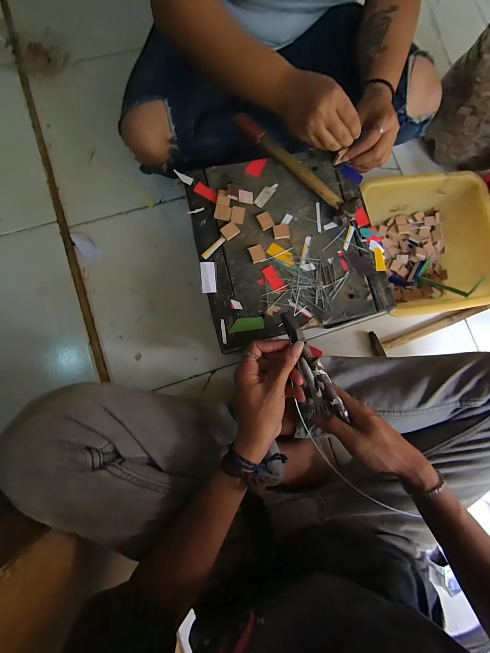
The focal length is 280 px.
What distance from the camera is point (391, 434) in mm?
340

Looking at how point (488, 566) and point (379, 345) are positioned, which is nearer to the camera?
point (488, 566)

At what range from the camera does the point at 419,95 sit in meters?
0.482

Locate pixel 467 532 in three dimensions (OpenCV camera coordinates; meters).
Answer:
(0.248, 0.230, 0.307)

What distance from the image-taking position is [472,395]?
1.352 ft

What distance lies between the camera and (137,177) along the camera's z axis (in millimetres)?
619

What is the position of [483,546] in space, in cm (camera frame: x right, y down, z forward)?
(26.0, 24.1, 30.1)

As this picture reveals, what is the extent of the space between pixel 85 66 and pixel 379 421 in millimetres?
935

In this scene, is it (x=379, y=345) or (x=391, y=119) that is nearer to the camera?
(x=391, y=119)

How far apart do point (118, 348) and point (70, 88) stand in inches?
23.48

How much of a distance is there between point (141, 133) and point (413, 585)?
2.546ft

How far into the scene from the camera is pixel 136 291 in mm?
591

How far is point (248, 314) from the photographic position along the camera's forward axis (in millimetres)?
401

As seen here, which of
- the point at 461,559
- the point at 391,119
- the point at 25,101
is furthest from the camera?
the point at 25,101

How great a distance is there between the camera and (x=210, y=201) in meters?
0.413

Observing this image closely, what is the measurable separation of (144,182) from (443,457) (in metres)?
0.774

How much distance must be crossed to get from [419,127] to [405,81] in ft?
0.261

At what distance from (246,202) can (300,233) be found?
0.311ft

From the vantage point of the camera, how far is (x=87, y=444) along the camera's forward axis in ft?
0.942

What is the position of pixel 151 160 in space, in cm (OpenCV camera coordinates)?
(-16.0, -28.6, 47.4)

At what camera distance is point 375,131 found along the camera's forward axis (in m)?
0.399

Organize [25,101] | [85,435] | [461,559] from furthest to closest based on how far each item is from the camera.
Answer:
1. [25,101]
2. [461,559]
3. [85,435]

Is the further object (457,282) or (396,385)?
(457,282)
